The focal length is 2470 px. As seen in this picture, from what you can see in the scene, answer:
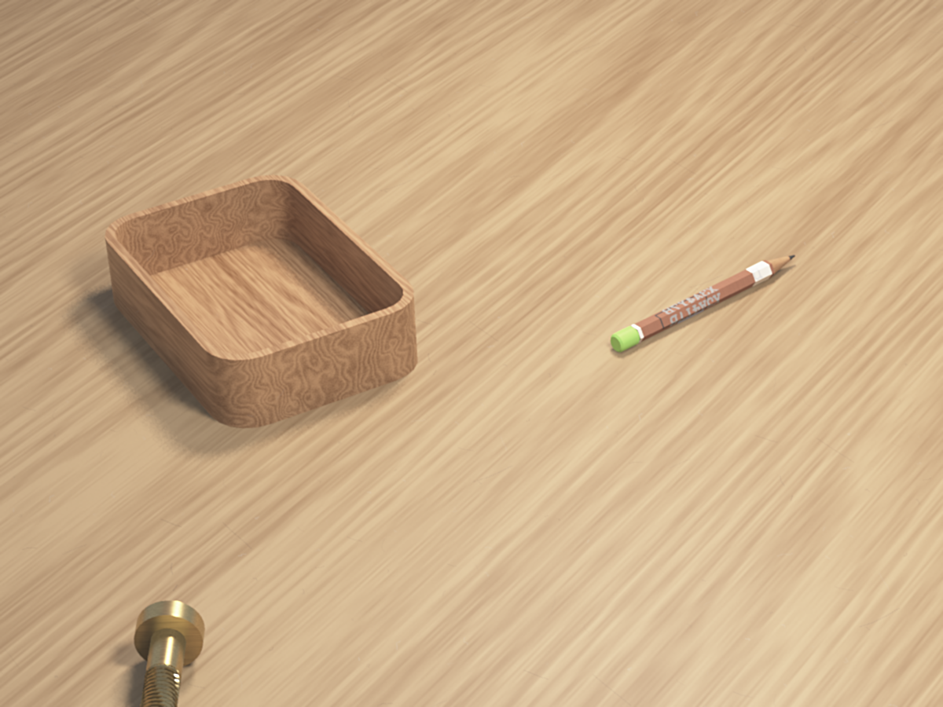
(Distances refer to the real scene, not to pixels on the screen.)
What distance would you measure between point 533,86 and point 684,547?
0.476 m

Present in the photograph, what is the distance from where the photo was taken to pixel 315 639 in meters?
1.105

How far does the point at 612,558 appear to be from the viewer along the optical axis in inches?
45.10

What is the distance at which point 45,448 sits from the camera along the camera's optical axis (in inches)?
48.68

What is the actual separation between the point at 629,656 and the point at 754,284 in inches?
12.38

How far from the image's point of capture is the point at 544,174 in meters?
1.452

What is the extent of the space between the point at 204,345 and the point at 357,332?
0.077 metres

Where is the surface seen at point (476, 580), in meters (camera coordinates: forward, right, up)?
(1.136, 0.002, -0.104)

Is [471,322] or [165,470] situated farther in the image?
[471,322]

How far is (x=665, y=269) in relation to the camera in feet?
4.453

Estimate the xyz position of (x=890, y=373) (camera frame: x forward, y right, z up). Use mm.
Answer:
(1264, 215, -10)

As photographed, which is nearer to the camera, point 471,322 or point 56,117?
point 471,322

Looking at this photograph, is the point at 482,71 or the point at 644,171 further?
the point at 482,71

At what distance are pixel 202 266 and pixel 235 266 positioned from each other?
0.019 metres

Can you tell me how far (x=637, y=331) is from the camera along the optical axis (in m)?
1.291

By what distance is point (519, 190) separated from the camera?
143.7 centimetres

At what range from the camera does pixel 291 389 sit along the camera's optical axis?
1.243 metres
